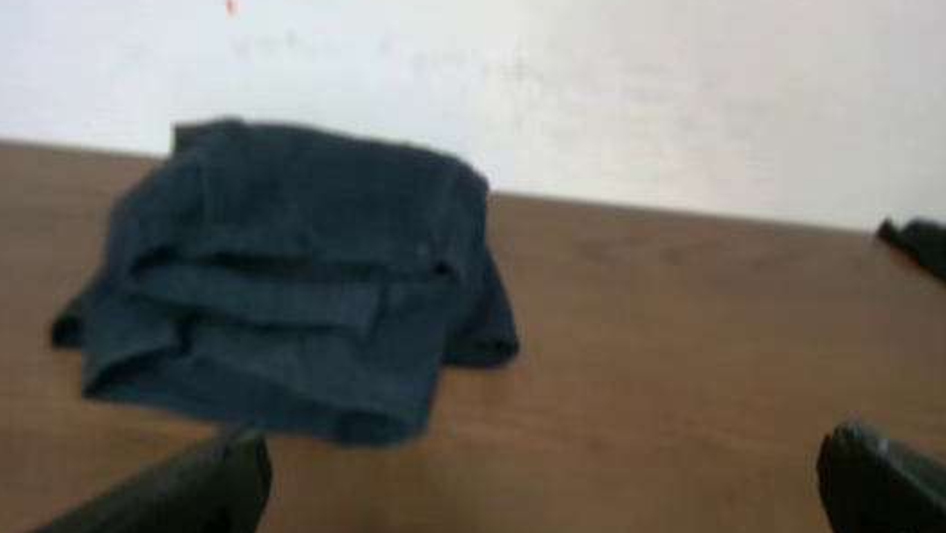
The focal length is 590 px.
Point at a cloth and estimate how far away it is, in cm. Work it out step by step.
Position in the image: (284, 299)
Opposite edges: (105, 248), (511, 316)
Size in the image = sqrt((511 - 105)^2 + (316 - 248)^2) = 412 px
Physical size ≈ 28.4 cm
Distance = focal length * physical size / size in the image = 590 * 28.4 / 412 = 40.7 cm
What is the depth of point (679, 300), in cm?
57.3
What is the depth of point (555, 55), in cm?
60.0
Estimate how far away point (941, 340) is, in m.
0.60
